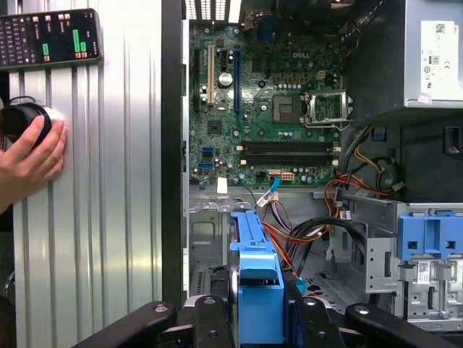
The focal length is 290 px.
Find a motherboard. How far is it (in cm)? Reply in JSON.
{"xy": [265, 92], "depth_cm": 44.0}
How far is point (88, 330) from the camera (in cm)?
44.9
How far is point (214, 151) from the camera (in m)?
0.437
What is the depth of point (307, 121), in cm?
44.1
